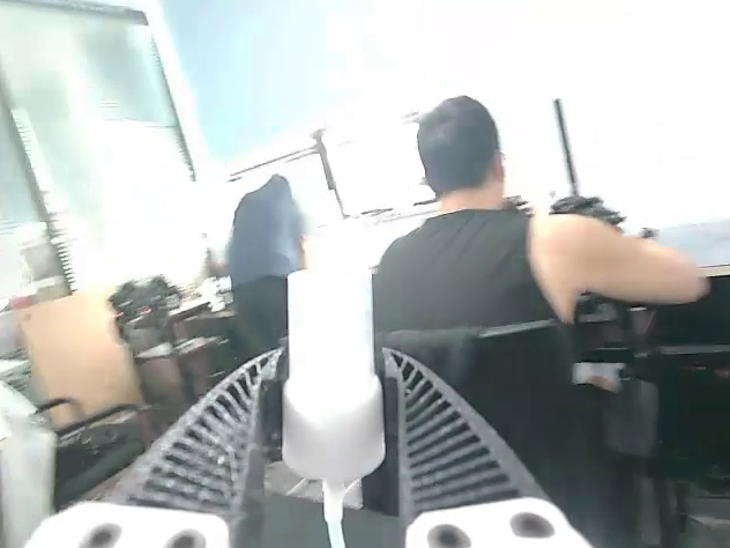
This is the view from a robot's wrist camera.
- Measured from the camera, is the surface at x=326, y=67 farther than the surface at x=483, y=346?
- Yep.
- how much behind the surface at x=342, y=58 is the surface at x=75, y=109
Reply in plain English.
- With the surface at x=342, y=58 set to zero depth, the surface at x=75, y=109 sits at 0.5 m.
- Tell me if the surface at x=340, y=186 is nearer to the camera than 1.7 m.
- Nope.
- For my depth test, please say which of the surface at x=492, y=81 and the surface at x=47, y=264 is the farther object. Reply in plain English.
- Between the surface at x=492, y=81 and the surface at x=47, y=264, the greater distance from the camera belongs to the surface at x=47, y=264.
